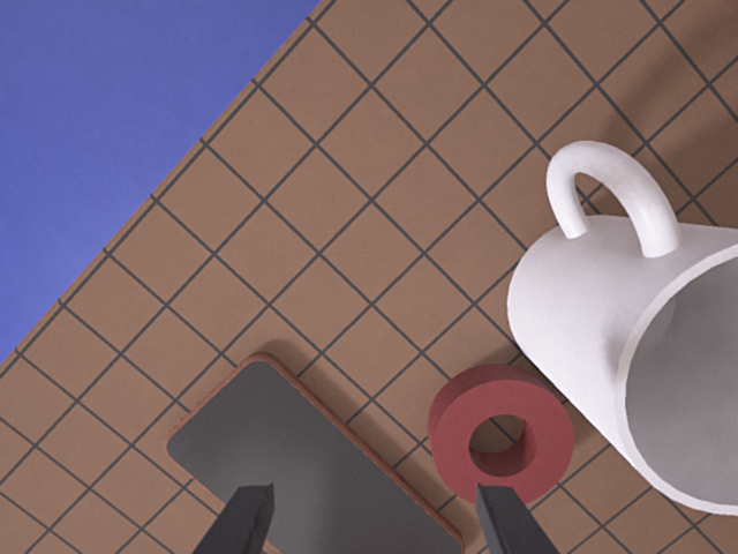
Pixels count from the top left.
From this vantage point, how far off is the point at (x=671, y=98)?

19.1 centimetres

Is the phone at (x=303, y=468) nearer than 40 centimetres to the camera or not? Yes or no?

yes

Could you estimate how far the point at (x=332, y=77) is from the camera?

18.9 centimetres

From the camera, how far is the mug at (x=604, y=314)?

12.9 centimetres

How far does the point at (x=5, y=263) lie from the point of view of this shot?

101.3 centimetres

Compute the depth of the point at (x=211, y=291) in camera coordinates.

20.7 centimetres

